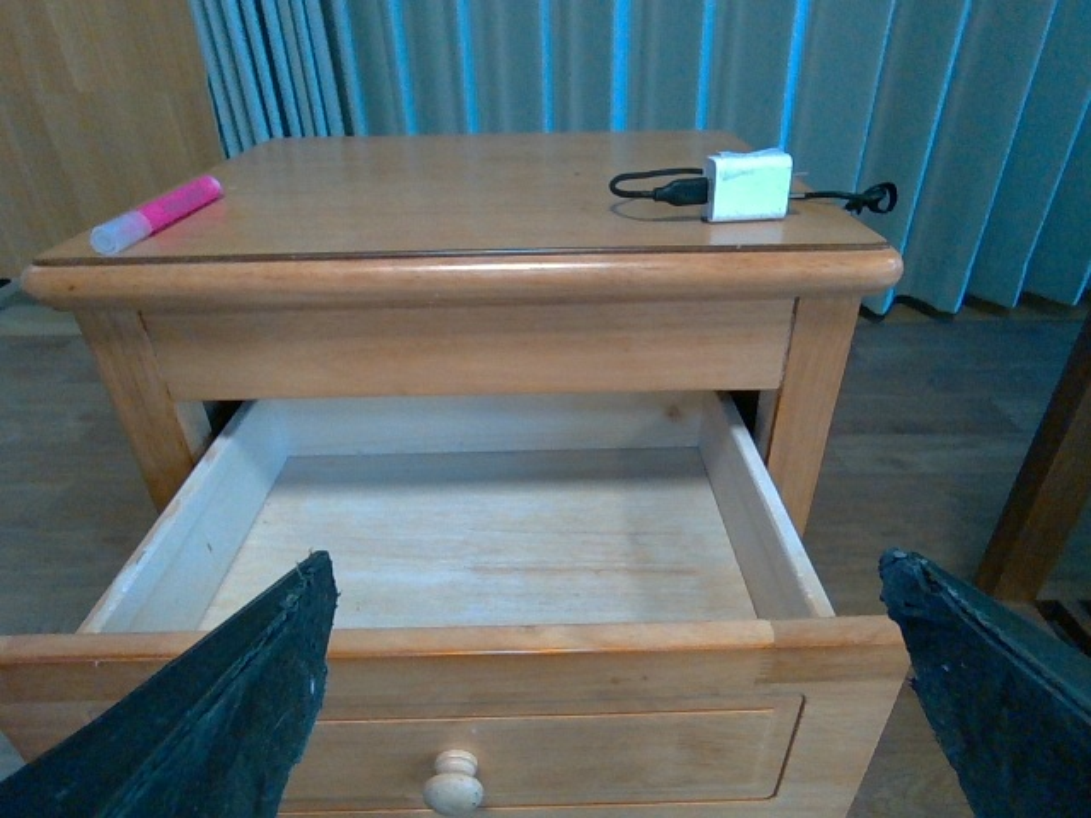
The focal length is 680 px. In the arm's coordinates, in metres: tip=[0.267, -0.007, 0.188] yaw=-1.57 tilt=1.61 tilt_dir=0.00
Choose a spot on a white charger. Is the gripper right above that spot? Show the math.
White charger: pixel (752, 184)
Going straight down, the gripper lands at: (598, 797)
Gap right in the image ≈ 0.113 m
Gap up in the image ≈ 0.343 m
Image right, in the arm's axes = (cos(yaw), sin(yaw)) = (cos(-1.57), sin(-1.57)) = (0.001, -1.000)
Image up, in the arm's axes = (-sin(yaw), cos(yaw)) = (1.000, 0.001)
Move = gap right × image right + gap up × image up = 0.113 × (0.001, -1.000) + 0.343 × (1.000, 0.001) = (0.343, -0.113) m
Goal = tip + move = (0.267, -0.007) + (0.343, -0.113) = (0.610, -0.120) m
Distance to move = √(0.343² + (-0.113)²) = 0.361 m
Lined up (within 0.02 m)? 0.361 ≥ 0.02, so no
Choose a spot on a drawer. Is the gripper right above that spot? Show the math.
Drawer: pixel (510, 645)
Going straight down, the gripper lands at: (598, 797)
Gap right in the image ≈ -0.026 m
Gap up in the image ≈ 0.108 m
Image right, in the arm's axes = (cos(yaw), sin(yaw)) = (cos(-1.57), sin(-1.57)) = (0.001, -1.000)
Image up, in the arm's axes = (-sin(yaw), cos(yaw)) = (1.000, 0.001)
Move = gap right × image right + gap up × image up = -0.026 × (0.001, -1.000) + 0.108 × (1.000, 0.001) = (0.108, 0.026) m
Goal = tip + move = (0.267, -0.007) + (0.108, 0.026) = (0.375, 0.019) m
Distance to move = √(0.108² + 0.026²) = 0.111 m
Lined up (within 0.02 m)? 0.111 ≥ 0.02, so no
